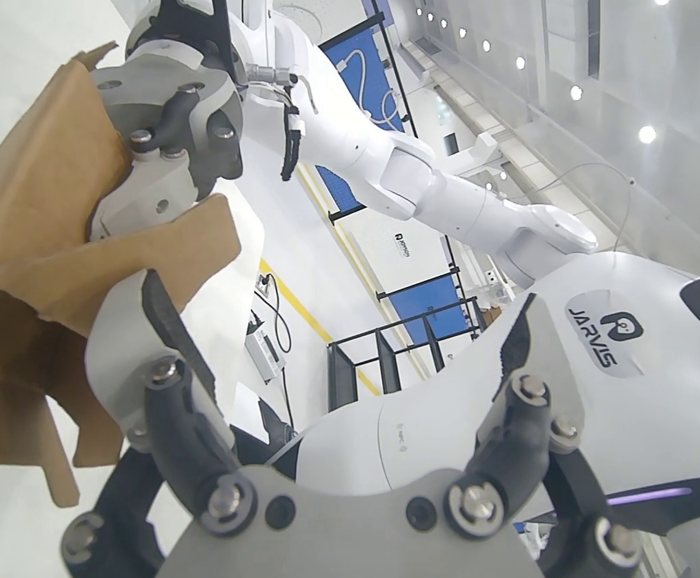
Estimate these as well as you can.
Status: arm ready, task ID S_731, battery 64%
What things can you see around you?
Gripper fingers, brown cardboard, a white robot arm and body, blue panels, a black frame, cables, ceiling lights.
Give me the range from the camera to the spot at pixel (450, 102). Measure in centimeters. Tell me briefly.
Looks like 562 cm.
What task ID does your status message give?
S_731
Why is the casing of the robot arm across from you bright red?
The casing of that robot arm is white, not red.
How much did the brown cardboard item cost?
I can't tell its price from a photo.
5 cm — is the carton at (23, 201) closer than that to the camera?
No.
